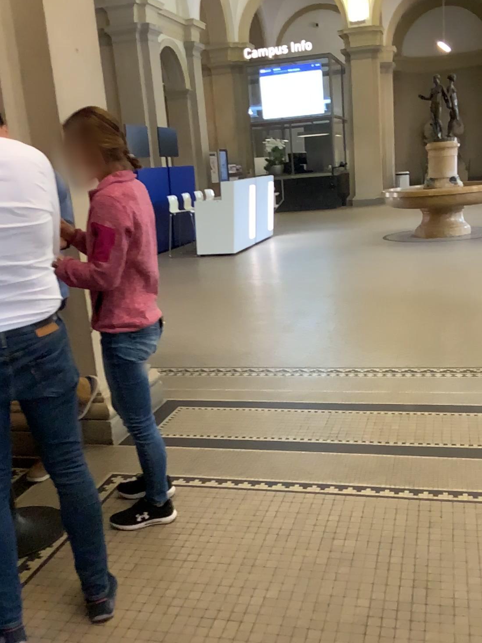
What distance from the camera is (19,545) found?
9.07 feet

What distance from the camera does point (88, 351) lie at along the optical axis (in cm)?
395

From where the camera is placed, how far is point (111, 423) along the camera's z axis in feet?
11.9

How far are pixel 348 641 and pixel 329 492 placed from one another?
99cm

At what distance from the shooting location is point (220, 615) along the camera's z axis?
2.26 meters

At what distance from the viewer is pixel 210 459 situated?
11.4ft

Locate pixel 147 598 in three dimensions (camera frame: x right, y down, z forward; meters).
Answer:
(-0.32, 0.95, 2.38)

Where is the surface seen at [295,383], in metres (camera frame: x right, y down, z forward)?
(0.35, 0.40, 4.48)

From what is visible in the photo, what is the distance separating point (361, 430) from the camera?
3676 mm

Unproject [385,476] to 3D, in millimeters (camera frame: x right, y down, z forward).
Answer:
(651, 700, 3126)

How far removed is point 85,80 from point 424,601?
287 centimetres

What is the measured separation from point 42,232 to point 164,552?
132 centimetres

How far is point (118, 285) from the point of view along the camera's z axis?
2565mm

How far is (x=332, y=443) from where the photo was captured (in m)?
3.57

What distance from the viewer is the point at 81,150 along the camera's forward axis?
98.4 inches
